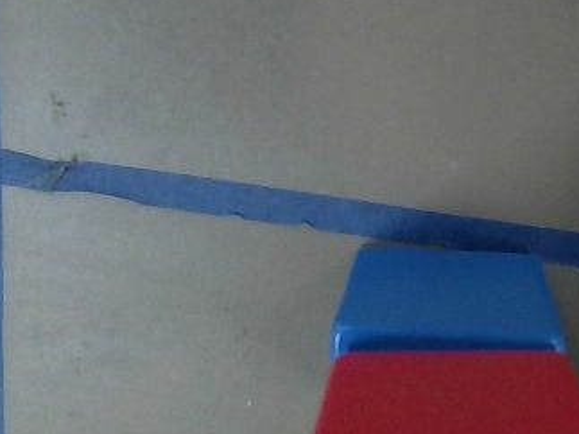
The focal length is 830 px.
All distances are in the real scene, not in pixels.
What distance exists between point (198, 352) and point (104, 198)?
0.050m

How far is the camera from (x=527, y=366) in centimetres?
15.5

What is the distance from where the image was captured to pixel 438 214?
213mm

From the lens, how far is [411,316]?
17.6cm

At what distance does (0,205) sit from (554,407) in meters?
0.159

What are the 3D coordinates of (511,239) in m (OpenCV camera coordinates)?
(0.057, 0.006, 0.211)

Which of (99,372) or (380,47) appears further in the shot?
(99,372)

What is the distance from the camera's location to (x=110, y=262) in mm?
234

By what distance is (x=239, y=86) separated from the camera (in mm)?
213

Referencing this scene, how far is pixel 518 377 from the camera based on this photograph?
5.95 inches

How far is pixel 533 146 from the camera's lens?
0.667 feet

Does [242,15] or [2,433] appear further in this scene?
[2,433]

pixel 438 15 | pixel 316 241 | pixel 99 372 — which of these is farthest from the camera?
pixel 99 372

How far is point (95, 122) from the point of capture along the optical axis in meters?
0.222

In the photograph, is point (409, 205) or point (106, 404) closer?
point (409, 205)

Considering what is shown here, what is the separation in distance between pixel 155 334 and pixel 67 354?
0.027 m

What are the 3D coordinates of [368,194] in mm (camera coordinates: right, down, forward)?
(20, -6, 215)

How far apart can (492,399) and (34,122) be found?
0.141m

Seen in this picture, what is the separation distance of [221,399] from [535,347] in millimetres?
106

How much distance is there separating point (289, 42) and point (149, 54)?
35 millimetres

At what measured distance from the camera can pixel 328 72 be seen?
0.680 feet

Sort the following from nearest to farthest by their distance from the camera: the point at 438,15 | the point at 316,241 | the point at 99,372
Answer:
the point at 438,15, the point at 316,241, the point at 99,372

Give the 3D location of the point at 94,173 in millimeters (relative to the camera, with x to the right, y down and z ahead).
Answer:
(-51, -11, 227)
